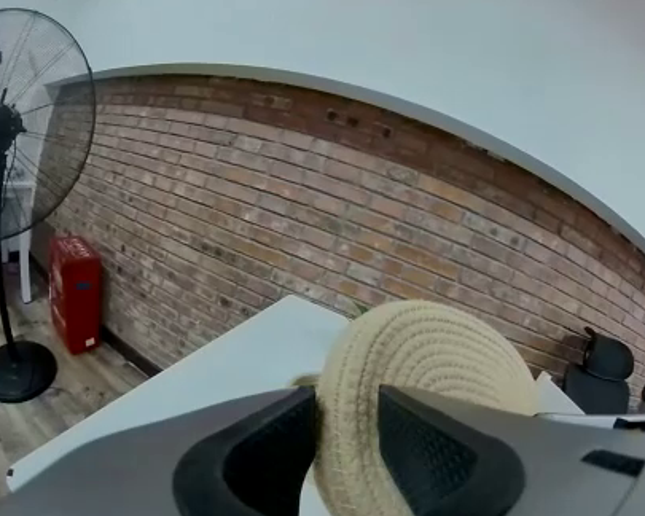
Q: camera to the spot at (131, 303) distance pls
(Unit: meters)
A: roughly 1.039 meters
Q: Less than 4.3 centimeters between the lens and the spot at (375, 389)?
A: no
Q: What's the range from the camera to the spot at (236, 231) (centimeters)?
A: roughly 86.4 centimeters
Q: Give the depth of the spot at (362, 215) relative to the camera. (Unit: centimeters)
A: roughly 76.3 centimeters
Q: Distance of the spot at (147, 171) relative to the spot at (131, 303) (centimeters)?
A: roughly 64.3 centimeters
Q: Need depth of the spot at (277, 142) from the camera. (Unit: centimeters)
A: roughly 79.8 centimeters
